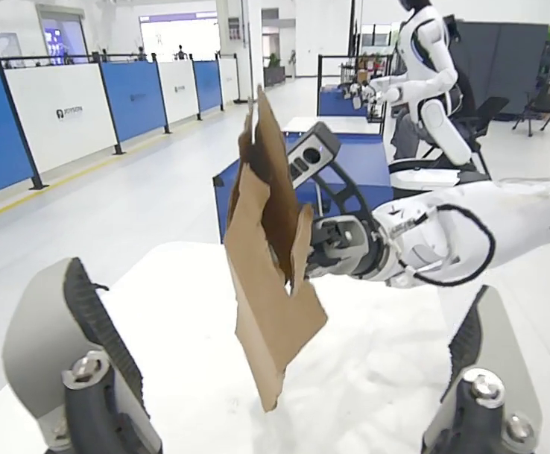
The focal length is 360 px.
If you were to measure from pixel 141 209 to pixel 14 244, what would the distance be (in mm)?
886

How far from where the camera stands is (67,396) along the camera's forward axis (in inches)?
2.86

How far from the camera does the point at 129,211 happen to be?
286.0 centimetres

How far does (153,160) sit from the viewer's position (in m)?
4.210

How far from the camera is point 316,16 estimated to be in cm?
695.4

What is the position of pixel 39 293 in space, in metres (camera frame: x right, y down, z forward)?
(-0.060, 0.016, 0.088)

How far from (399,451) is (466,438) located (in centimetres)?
35.8

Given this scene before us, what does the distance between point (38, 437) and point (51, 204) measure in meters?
3.183

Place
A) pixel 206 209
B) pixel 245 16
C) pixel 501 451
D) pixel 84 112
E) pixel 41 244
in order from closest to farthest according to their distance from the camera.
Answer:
1. pixel 501 451
2. pixel 41 244
3. pixel 206 209
4. pixel 84 112
5. pixel 245 16

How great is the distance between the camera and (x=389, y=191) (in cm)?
78.1

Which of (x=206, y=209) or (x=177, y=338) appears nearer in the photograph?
(x=177, y=338)

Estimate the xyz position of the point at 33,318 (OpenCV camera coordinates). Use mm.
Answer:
(-58, 22, 83)

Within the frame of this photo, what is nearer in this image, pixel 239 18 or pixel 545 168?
pixel 545 168

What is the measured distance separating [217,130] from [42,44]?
3012mm

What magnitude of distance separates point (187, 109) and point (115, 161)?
5.599 feet

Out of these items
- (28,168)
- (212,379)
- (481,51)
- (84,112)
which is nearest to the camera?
(212,379)

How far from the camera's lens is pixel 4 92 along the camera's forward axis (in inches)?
120.31

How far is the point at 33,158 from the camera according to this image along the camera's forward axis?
132.15 inches

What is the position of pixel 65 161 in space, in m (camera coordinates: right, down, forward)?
(-2.118, -0.661, 3.705)

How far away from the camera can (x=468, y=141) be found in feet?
8.442

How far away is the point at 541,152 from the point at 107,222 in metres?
4.461

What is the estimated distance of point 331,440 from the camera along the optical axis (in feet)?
1.204
